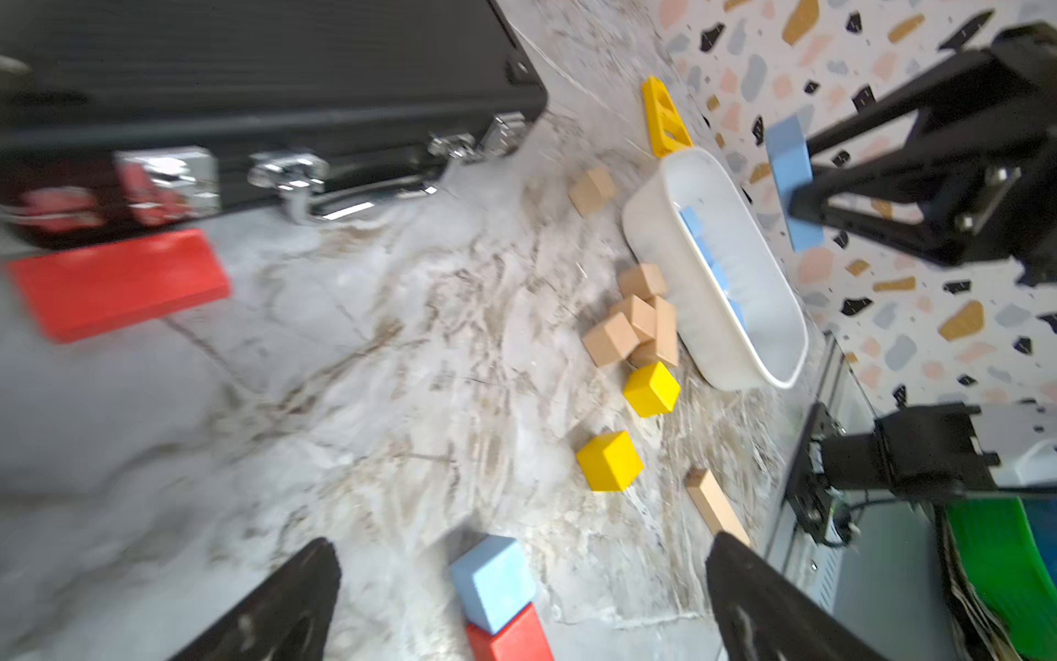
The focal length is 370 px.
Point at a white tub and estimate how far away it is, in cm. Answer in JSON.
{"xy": [739, 359], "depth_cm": 35.1}
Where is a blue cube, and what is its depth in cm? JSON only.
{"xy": [490, 572], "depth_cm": 18.7}
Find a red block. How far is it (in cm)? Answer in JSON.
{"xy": [93, 290], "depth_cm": 14.9}
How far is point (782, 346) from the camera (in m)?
0.429
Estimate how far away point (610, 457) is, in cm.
25.5
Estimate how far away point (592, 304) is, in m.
0.337
